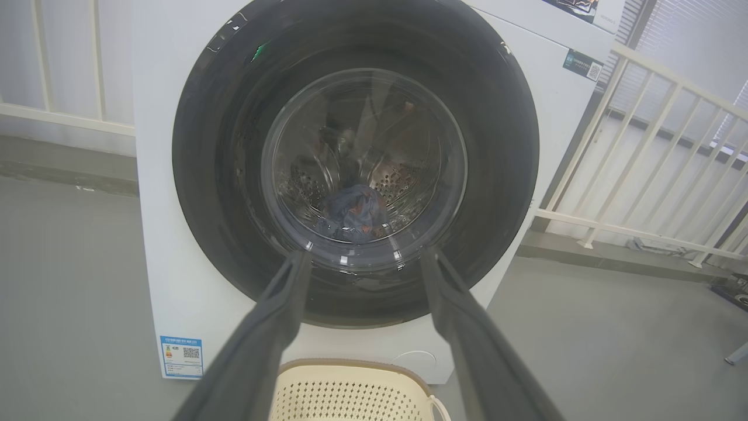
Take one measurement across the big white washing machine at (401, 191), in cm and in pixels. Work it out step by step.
Real size ≈ 57.6 cm
Endpoints: (139, 191), (544, 191)
Size in pixels = 544 − 139 = 405 px
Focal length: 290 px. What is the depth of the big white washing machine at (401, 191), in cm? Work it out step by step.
Depth = focal length × real size / size in pixels = 290 × 57.6 / 405 = 41.2 cm
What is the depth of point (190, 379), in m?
0.506
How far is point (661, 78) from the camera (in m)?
1.065
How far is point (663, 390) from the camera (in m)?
0.755
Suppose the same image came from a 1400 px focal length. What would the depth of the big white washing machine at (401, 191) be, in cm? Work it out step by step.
Depth = focal length × real size / size in pixels = 1400 × 57.6 / 405 = 199.1 cm
